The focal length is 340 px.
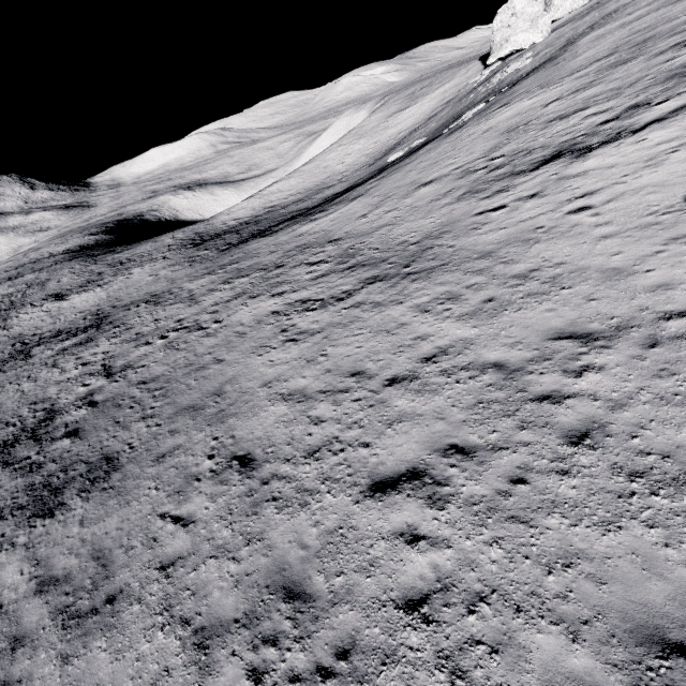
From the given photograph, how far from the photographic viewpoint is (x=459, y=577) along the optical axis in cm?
560

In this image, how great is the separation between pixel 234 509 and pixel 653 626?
7.83 m

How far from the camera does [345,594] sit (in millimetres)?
6090

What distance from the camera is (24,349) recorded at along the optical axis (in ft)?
103

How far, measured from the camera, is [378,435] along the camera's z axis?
333 inches

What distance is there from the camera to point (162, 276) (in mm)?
37625

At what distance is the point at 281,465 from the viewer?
29.6ft

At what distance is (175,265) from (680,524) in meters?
44.5

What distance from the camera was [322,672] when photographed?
536 centimetres

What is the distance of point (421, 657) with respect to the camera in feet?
16.5

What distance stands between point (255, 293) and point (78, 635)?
52.0 ft

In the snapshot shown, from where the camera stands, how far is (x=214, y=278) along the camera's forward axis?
2738 cm

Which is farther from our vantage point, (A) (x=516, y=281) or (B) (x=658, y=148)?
(B) (x=658, y=148)

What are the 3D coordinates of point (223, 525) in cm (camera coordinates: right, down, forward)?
(-287, 438, 823)

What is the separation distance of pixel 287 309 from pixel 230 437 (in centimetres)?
742

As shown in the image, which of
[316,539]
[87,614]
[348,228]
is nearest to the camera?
[316,539]

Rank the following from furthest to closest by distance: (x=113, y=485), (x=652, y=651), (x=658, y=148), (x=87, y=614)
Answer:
(x=658, y=148)
(x=113, y=485)
(x=87, y=614)
(x=652, y=651)

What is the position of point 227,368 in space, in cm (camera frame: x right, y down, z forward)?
(-483, 106, 1438)

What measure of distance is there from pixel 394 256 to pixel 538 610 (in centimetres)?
1337

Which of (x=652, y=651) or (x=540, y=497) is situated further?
(x=540, y=497)

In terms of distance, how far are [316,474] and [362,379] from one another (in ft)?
10.2

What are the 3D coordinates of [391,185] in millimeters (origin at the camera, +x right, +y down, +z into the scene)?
(3515, -11317, 24719)

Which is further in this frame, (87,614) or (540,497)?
(87,614)
